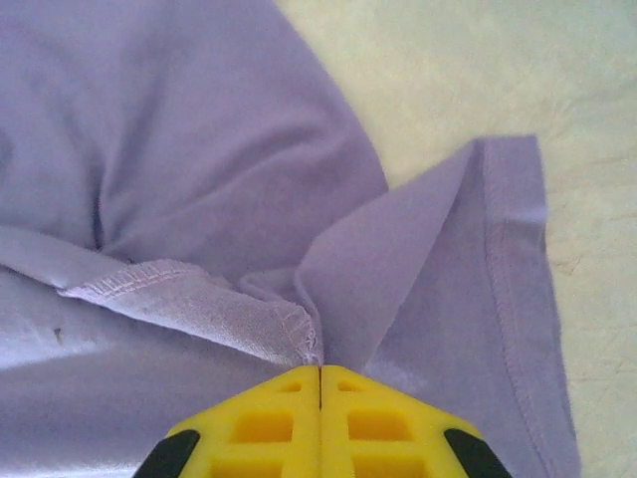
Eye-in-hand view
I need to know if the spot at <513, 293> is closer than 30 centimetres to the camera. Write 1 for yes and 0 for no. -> 1
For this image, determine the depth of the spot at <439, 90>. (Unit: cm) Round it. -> 19 centimetres
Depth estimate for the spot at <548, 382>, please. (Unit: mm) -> 169 millimetres
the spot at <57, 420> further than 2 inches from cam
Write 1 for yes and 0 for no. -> 1
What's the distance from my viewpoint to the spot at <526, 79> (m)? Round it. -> 0.18 metres
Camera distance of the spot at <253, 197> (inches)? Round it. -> 7 inches
